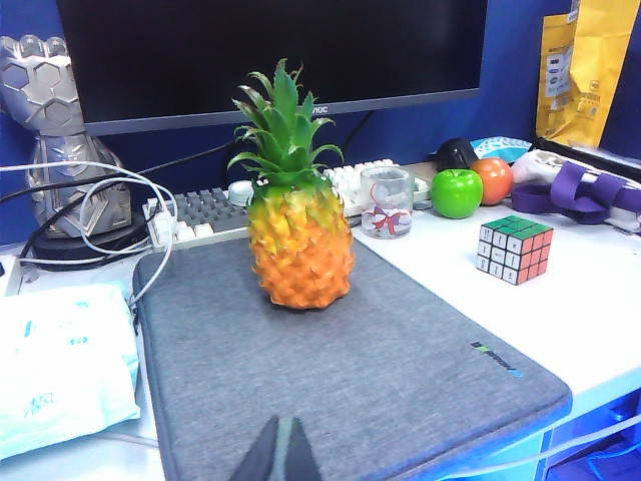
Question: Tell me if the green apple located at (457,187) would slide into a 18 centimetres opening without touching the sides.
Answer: yep

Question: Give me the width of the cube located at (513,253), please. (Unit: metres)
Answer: approximately 0.079 metres

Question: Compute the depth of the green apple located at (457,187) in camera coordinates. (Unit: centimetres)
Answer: approximately 69.4 centimetres

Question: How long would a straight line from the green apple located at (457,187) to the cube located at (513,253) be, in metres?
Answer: approximately 0.205 metres

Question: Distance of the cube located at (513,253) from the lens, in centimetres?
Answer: approximately 51.3 centimetres

